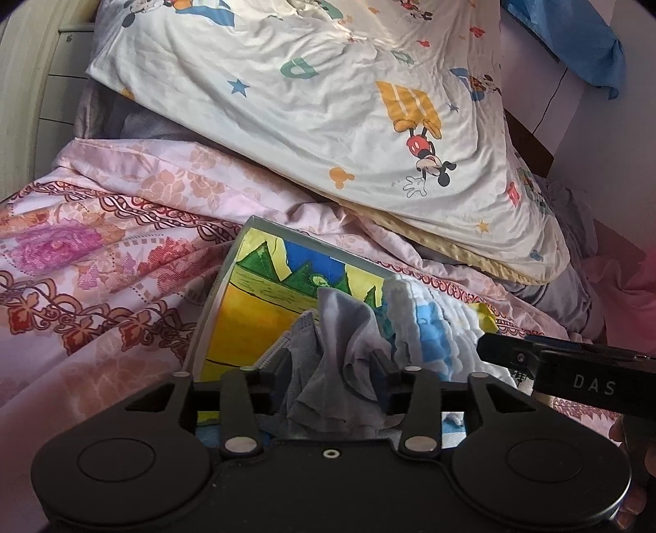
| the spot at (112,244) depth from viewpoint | 21.7 cm. |
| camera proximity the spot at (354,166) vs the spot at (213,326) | The spot at (213,326). |
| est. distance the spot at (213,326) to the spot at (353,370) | 11.8 cm. |
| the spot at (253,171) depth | 37.4 cm. |
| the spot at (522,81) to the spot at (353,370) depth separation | 79.8 cm. |
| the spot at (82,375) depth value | 12.3 cm. |
